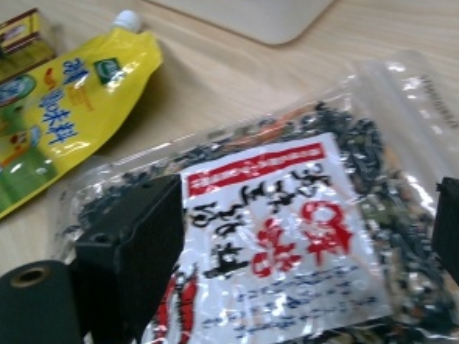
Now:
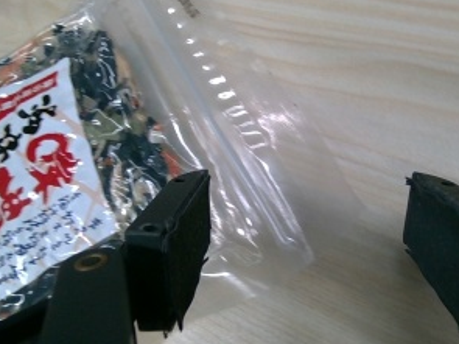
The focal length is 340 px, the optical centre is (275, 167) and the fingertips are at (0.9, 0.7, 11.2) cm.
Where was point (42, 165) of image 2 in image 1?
[317, 229]
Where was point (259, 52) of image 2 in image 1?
out of view
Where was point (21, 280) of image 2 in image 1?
[288, 333]
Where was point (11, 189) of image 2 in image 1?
[283, 241]
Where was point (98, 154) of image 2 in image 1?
[372, 234]
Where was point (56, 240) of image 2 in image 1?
[330, 305]
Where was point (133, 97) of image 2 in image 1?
[408, 189]
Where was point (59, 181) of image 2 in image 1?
[335, 249]
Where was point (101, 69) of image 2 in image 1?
[368, 153]
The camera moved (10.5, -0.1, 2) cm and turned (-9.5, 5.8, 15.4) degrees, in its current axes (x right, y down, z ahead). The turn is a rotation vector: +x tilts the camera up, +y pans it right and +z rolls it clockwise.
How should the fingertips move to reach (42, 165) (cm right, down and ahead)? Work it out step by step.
In image 1: (317, 229)
Lens distortion: small
With the camera's turn undone = (317, 229) rotated by (9.5, -5.8, -15.4) degrees = (289, 164)
Shift in x = 289 - 42 = 247 px
Pixels from centre = 289 - 275 = 14 px
Depth = (focal length * move right - pixels from centre * move ahead) / shift = (340 * 10.5 - 14 * 2) / 247 = (3570 - 28) / 247 = 3542 / 247 = 14.3 cm
Right of the camera = (x - centre x) * depth / focal length = (42 - 275) * 14.3 / 340 = -9.8 cm
Down from the camera = (y - centre y) * depth / focal length = (165 - 167) * 14.3 / 340 = -0.1 cm
From the fingertips = (right, down, depth) - fingertips = (-9.8, -0.1, 14.3) - (0.9, 0.7, 11.2) = (-10.7, -0.8, 3.1) cm
If I closed now, would that point be between the fingertips? no
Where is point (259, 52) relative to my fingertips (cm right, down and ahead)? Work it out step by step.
In image 1: out of view, so can't triangulate
Depth ~ 15.1 cm
Right of the camera = (x - centre x) * depth / focal length = (259 - 275) * 15.1 / 340 = -0.7 cm
Down from the camera = (y - centre y) * depth / focal length = (52 - 167) * 15.1 / 340 = -5.1 cm
From the fingertips = (right, down, depth) - fingertips = (-0.7, -5.1, 15.1) - (0.9, 0.7, 11.2) = (-1.6, -5.8, 3.9) cm
If I closed now, would that point be between the fingertips? no
